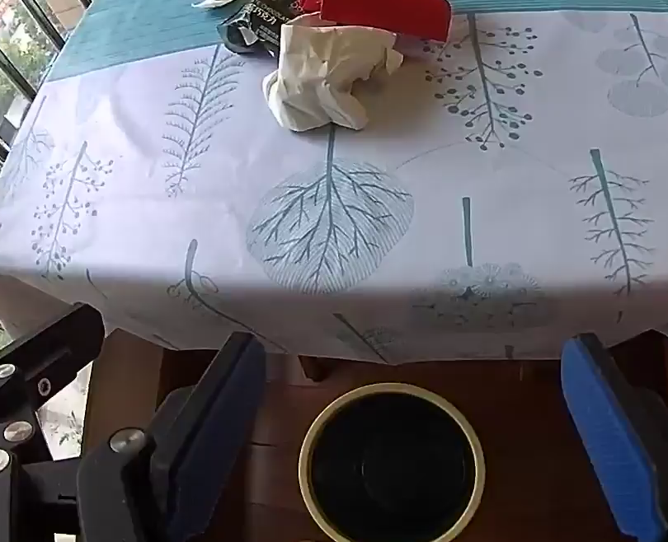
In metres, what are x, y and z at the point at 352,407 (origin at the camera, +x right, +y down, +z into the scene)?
(0.024, 0.213, 0.769)

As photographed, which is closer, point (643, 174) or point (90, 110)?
point (643, 174)

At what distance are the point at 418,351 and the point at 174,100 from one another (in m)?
0.288

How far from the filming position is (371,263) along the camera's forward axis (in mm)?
301

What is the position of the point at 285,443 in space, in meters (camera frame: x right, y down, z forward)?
(-0.106, 0.353, 0.990)

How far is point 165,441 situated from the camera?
9.2cm

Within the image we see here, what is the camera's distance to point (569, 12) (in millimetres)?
338

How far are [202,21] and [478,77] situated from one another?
281 mm

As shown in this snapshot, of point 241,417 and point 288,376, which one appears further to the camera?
point 288,376

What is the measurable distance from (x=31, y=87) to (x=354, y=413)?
0.773 meters

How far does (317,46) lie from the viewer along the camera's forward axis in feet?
0.967

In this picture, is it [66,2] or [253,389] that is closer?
[253,389]

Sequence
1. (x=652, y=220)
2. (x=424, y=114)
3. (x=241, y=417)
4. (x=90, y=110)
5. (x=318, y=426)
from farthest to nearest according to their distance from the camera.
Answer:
(x=318, y=426) > (x=90, y=110) > (x=424, y=114) > (x=652, y=220) > (x=241, y=417)

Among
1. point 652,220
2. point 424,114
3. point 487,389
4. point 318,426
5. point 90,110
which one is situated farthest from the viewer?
point 487,389

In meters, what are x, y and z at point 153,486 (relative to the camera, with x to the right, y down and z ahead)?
(-0.034, 0.040, 0.083)

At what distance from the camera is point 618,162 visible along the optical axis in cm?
28.2

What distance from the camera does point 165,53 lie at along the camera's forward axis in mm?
438

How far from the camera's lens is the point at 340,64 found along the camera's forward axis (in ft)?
0.984

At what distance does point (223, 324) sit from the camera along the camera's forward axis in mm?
361

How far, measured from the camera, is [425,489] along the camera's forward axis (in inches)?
32.53

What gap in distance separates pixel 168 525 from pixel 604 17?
0.429 meters

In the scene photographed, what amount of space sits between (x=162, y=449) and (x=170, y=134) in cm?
34.7

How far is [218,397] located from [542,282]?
0.218 meters
